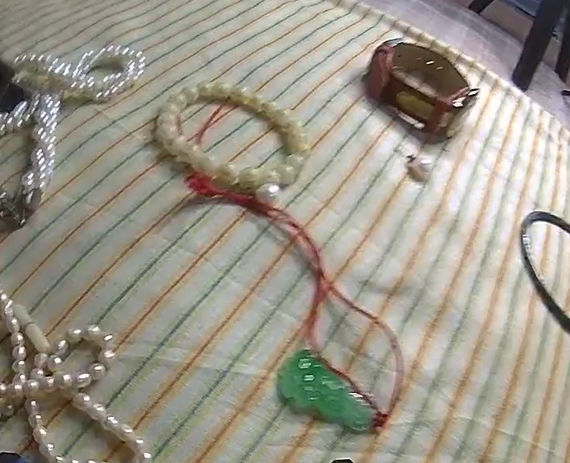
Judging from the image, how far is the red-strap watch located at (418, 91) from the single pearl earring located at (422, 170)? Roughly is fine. 0.04 m
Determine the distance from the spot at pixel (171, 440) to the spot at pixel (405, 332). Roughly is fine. 0.08 m
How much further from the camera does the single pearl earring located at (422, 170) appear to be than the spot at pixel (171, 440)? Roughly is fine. 0.09 m
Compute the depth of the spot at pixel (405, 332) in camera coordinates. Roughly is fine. 0.15 m
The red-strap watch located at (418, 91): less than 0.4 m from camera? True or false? true
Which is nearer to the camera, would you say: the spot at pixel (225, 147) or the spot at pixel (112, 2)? the spot at pixel (225, 147)
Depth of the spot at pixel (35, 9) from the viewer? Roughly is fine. 0.22 m
